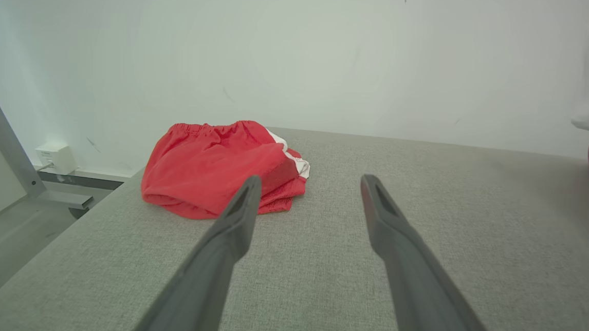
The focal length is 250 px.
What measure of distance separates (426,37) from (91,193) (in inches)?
41.35

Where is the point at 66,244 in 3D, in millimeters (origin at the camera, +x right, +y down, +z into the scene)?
(-236, 82, 255)

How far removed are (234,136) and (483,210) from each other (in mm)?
353

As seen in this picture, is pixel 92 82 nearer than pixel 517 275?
No

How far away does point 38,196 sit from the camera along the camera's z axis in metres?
0.727

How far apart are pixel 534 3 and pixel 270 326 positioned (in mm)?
735

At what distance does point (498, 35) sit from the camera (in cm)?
49.5

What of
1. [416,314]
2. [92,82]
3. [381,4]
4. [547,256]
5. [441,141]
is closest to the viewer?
[416,314]

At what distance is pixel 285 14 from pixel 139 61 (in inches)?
15.41

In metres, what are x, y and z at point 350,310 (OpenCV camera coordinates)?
(0.044, 0.115, 0.186)

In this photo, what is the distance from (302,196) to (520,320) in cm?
22.4

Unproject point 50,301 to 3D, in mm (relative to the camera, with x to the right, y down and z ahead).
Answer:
(-203, 113, 199)

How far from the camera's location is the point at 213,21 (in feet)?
1.905

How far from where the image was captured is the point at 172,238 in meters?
0.250

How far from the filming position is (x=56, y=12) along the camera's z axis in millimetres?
623

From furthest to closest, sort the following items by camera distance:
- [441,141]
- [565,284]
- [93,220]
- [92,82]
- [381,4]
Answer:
[92,82]
[441,141]
[381,4]
[93,220]
[565,284]

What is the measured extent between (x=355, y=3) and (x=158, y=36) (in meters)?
0.467

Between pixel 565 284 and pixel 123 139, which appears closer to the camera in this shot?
pixel 565 284

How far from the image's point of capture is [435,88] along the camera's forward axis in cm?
56.2

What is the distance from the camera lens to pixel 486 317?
0.573ft

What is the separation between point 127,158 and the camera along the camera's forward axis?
0.789 metres

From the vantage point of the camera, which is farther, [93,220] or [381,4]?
[381,4]

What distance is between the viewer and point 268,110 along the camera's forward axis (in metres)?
0.650
